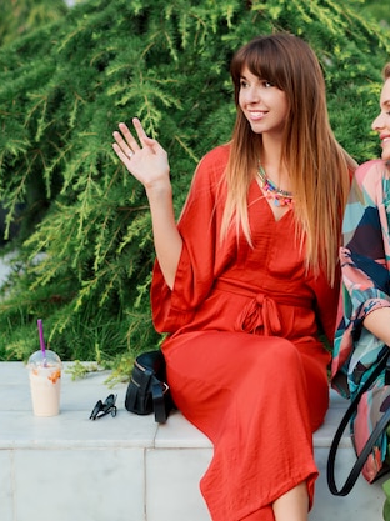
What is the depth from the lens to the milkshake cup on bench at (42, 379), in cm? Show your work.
Opposite edges: (44, 350), (44, 416)
True size across the view ≈ 22.5 cm
Size in pixels = 416 − 350 = 66 px
Focal length ≈ 920 px
Depth = focal length × true size ÷ size in pixels = 920 × 22.5 ÷ 66 = 313.6 cm
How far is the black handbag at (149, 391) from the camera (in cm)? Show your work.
Opposite edges: (144, 352), (160, 423)
True size across the view ≈ 24.8 cm
Size in pixels = √((160 − 144)² + (423 − 352)²) = 73 px
Depth = focal length × true size ÷ size in pixels = 920 × 24.8 ÷ 73 = 312.5 cm
